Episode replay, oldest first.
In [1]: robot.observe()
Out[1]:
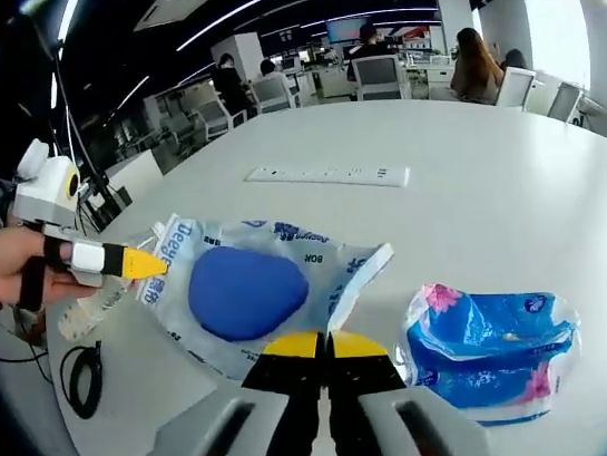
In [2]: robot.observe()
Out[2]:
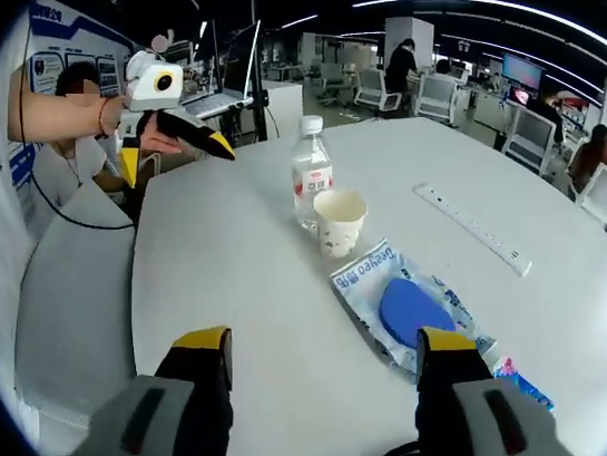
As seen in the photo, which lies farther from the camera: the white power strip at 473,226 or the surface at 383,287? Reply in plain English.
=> That would be the white power strip at 473,226.
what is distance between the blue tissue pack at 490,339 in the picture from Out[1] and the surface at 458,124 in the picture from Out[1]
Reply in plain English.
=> 0.535 metres or so.
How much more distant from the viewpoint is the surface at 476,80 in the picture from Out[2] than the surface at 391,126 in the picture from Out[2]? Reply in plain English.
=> By about 2.322 metres.
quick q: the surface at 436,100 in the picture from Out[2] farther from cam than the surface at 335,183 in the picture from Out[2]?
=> Yes
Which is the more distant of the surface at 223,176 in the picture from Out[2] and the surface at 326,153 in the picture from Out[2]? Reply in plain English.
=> The farther one is the surface at 223,176 in the picture from Out[2].
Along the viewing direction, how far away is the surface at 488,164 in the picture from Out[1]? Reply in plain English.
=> The depth is 0.289 metres.
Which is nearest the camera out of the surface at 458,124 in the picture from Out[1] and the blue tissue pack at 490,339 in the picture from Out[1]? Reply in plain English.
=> The nearer one is the blue tissue pack at 490,339 in the picture from Out[1].
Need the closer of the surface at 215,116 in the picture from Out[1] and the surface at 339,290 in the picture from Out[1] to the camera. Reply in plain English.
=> The surface at 339,290 in the picture from Out[1] is nearer the lens.
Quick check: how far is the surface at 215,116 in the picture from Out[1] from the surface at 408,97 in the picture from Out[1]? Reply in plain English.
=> They're about 2.361 metres apart.
